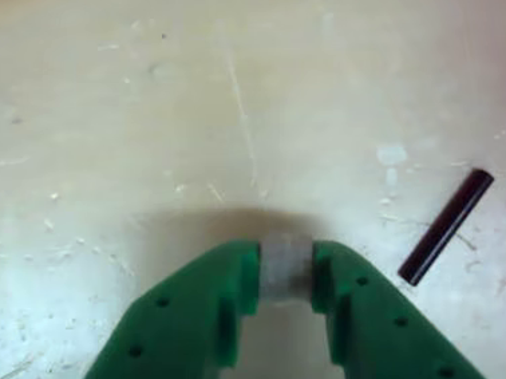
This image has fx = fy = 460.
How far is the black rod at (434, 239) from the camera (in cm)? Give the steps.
Physical size: about 4.4 cm
Edges: (405, 280), (486, 170)
Apparent size = sqrt((486 - 405)^2 + (280 - 170)^2) = 137 px
Distance = focal length * physical size / apparent size = 460 * 4.4 / 137 = 14.8 cm
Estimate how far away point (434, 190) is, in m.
0.15
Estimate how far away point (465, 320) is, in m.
0.15
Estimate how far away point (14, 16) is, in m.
0.15
